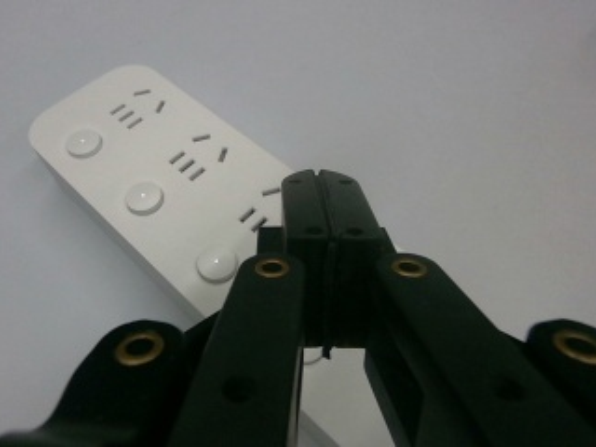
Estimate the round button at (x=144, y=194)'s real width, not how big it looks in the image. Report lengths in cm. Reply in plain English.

To fit around the round button at (x=144, y=194), the fingers should spread 1.5 centimeters.

